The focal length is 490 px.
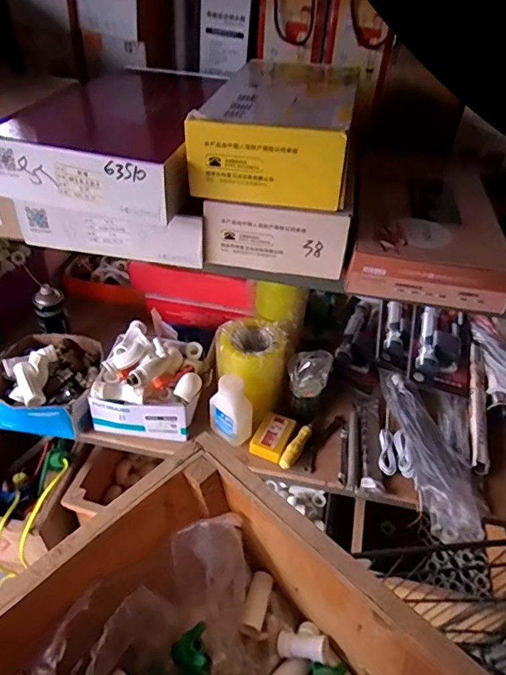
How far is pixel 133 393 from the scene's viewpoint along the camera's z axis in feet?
3.082

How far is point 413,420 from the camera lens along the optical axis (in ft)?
3.460

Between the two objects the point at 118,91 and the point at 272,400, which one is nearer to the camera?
the point at 118,91

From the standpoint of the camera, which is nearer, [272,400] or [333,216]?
[333,216]

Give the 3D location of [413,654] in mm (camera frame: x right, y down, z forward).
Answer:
(109, 214, 333)

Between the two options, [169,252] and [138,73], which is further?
[138,73]

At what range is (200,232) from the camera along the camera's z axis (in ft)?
1.946

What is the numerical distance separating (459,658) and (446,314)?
1.080m

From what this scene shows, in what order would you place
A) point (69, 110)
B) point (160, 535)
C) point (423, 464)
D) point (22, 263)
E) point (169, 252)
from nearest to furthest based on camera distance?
point (160, 535), point (169, 252), point (69, 110), point (423, 464), point (22, 263)

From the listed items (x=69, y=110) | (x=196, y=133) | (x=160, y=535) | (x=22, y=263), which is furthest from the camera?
(x=22, y=263)

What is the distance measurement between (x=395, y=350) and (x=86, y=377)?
0.712 meters

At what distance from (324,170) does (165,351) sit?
59.1cm

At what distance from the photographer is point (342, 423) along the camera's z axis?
3.497 feet

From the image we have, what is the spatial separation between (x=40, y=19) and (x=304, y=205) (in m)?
0.677

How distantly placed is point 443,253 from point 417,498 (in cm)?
54.0

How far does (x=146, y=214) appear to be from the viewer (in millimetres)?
552

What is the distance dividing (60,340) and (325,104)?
0.762 meters

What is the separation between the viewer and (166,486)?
440 millimetres

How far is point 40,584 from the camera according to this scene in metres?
0.383

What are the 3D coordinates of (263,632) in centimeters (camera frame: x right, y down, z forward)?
(1.0, 29.4, 49.1)

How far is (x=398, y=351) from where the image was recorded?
1190mm

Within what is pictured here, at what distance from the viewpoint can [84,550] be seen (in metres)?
0.403

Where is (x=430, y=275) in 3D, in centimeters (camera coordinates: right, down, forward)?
(20.3, -7.1, 56.2)
